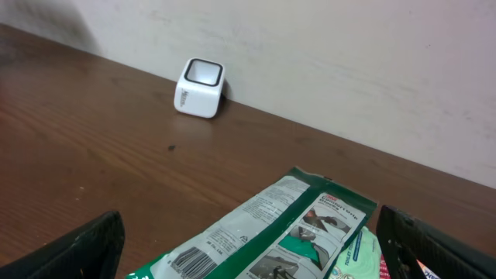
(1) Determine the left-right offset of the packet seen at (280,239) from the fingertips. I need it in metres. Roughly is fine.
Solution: 0.04 right
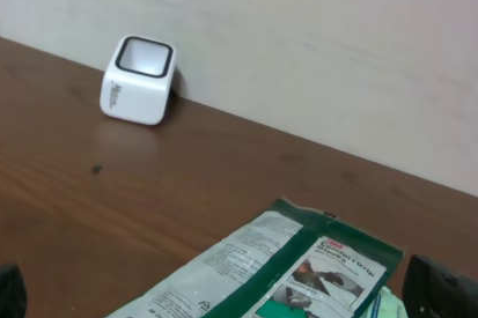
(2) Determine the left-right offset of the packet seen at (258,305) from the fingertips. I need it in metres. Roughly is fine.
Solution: 0.04 right
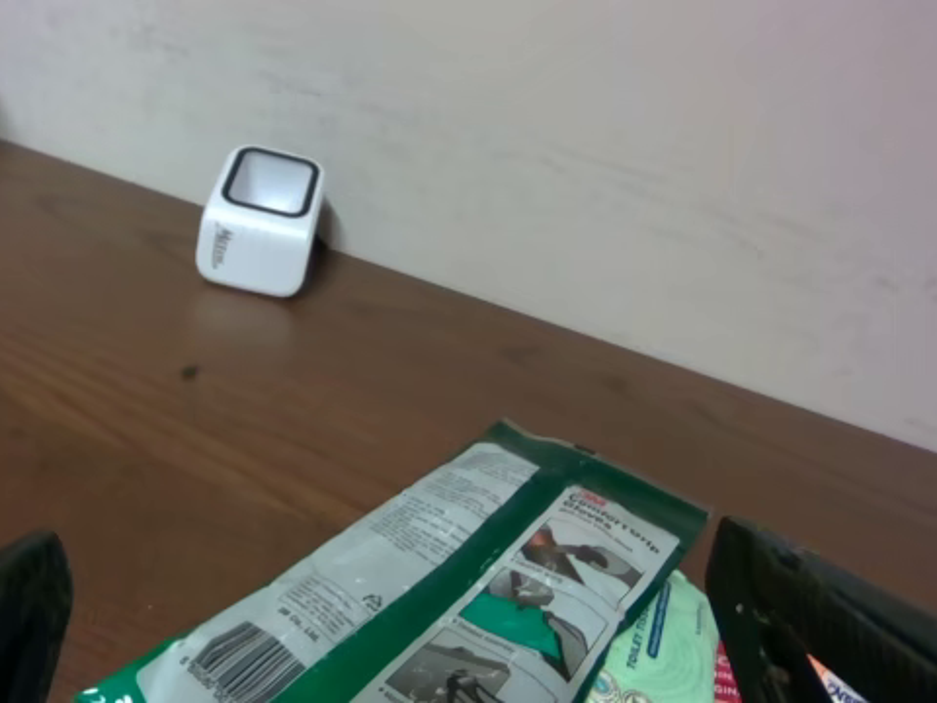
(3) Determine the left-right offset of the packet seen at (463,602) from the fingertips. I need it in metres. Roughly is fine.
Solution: 0.04 right
